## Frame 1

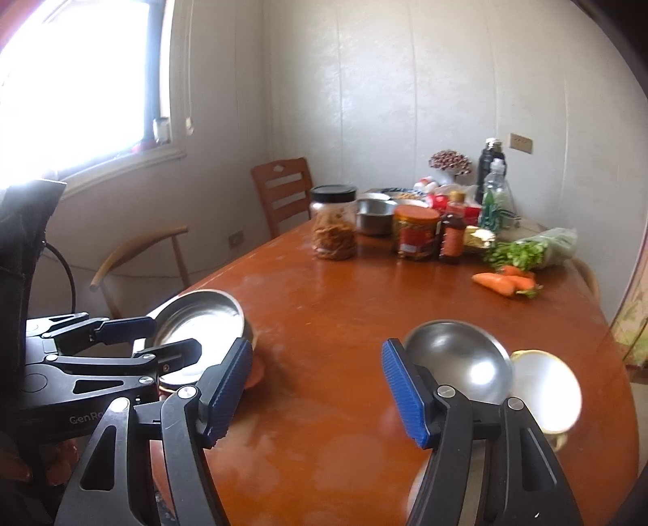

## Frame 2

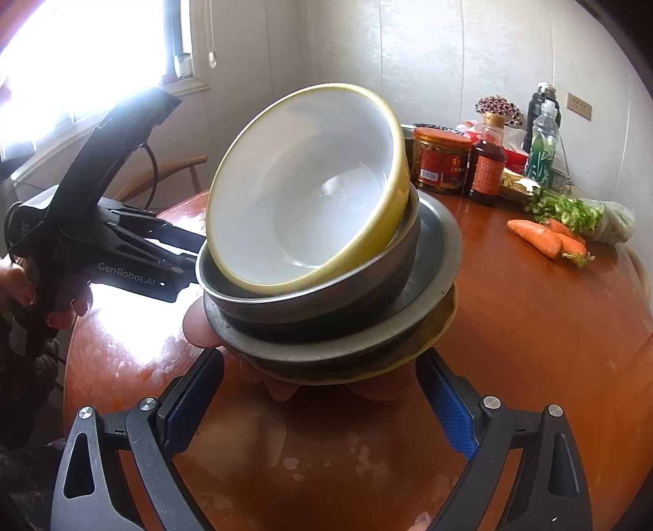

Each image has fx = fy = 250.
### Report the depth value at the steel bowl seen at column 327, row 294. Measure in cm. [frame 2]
8

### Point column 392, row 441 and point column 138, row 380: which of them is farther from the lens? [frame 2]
point column 138, row 380

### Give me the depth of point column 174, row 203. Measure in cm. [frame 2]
93

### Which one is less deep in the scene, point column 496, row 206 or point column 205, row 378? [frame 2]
point column 205, row 378

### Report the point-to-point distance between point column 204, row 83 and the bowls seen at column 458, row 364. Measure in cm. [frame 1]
138

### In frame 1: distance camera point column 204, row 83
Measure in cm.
84

